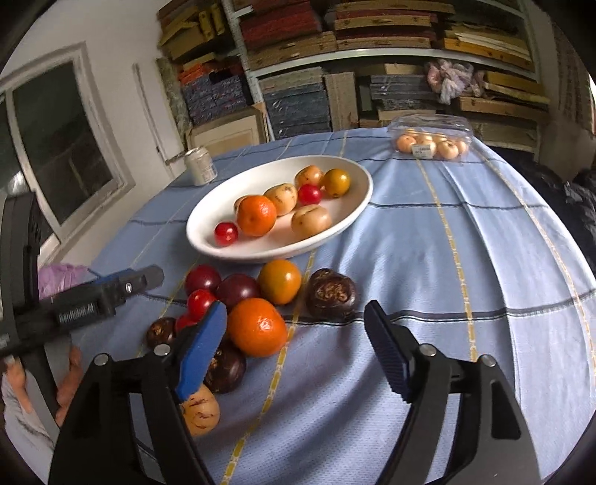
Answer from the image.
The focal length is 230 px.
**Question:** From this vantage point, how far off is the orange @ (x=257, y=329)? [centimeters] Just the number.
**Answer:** 14.8

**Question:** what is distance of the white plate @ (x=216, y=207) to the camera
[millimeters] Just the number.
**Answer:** 348

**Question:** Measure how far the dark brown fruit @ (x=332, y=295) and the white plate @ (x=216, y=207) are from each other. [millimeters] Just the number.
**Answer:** 252

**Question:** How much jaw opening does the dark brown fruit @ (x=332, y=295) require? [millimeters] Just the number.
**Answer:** 42

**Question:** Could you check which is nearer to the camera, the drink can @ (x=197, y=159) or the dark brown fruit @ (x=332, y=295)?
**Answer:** dark brown fruit

